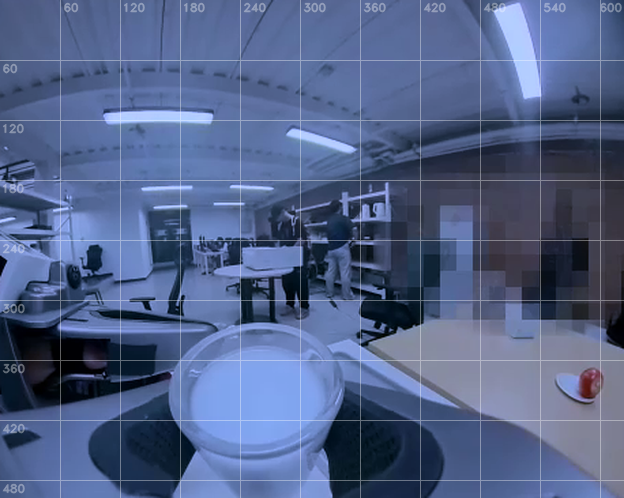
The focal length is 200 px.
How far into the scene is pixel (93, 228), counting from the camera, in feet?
Looks like 13.0 feet.

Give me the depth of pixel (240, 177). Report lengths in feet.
Approximately 17.3 feet.

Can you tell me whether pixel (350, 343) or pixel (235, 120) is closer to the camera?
Pixel (350, 343), by the look of it.

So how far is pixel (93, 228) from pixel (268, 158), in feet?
About 17.9 feet, straight-line.

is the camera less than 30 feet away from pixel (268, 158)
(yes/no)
yes

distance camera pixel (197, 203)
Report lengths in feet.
Around 17.7 feet.

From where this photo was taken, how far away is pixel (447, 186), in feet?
Estimated at 10.4 feet.

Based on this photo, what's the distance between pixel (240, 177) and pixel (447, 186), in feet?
They're about 15.3 feet apart.

